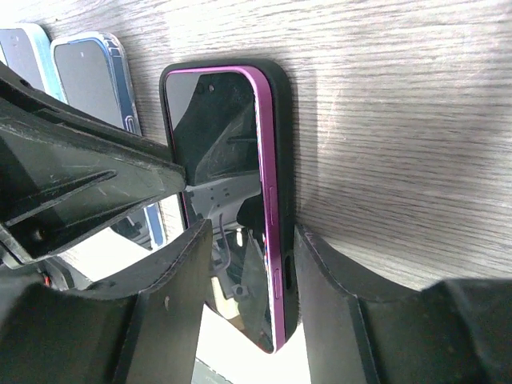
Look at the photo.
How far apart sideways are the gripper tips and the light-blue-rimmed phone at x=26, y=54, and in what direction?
Left by 6.7 in
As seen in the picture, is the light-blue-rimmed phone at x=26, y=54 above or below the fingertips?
Above
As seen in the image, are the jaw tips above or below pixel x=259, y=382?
Above
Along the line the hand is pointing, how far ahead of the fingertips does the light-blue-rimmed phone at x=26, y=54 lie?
Roughly 5.7 in
